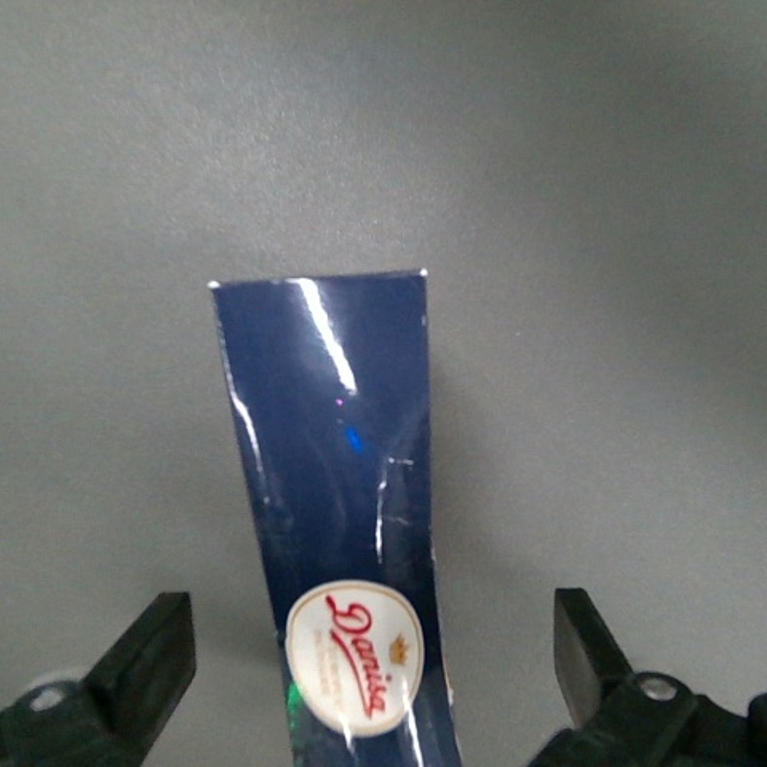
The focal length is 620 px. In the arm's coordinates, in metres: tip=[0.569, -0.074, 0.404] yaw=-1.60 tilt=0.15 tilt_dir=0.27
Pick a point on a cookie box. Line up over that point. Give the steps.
Cookie box: at (329, 480)
Going straight down, the gripper lands at: (367, 590)
Error right in the picture ≈ -0.001 m
Error up in the picture ≈ 0.036 m
Picture right, in the arm's axes = (cos(yaw), sin(yaw)) = (cos(-1.60), sin(-1.60)) = (-0.029, -1.000)
Picture up, in the arm's axes = (-sin(yaw), cos(yaw)) = (1.000, -0.029)
Move = error right · picture right + error up · picture up = -0.001 · (-0.029, -1.000) + 0.036 · (1.000, -0.029) = (0.036, 0.000) m
Goal = tip + move = (0.569, -0.074) + (0.036, 0.000) = (0.605, -0.074) m
Distance to move = √(0.036² + 0.000²) = 0.036 m
Lined up already (within 0.02 m)? 0.036 ≥ 0.02, so no
